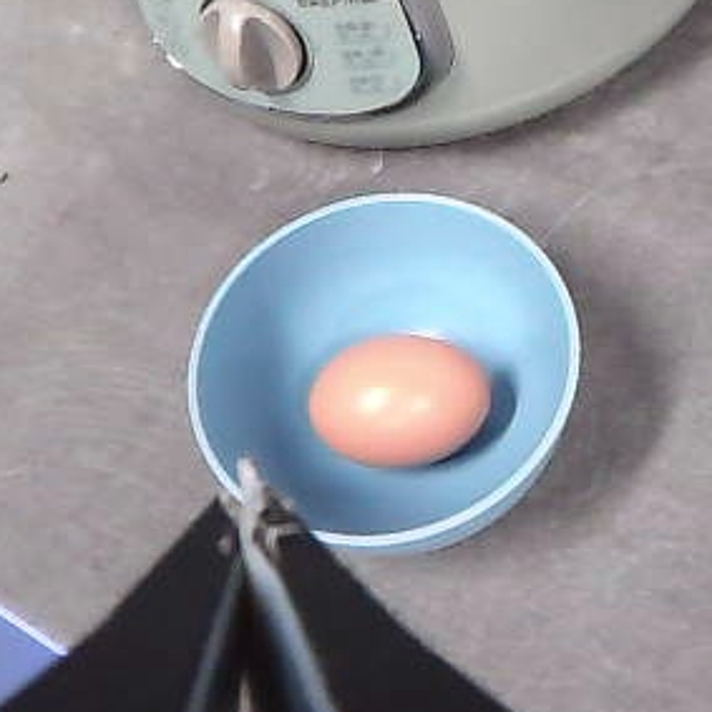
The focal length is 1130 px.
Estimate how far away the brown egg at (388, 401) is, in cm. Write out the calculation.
Actual span ≈ 5.8 cm
Edge pixels: (310, 401), (491, 401)
Apparent span = 491 − 310 = 181 px
Distance = focal length × actual span / apparent span = 1130 × 5.8 / 181 = 36.2 cm
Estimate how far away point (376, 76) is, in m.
0.380
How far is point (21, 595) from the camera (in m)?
0.403
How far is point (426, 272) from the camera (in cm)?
38.7
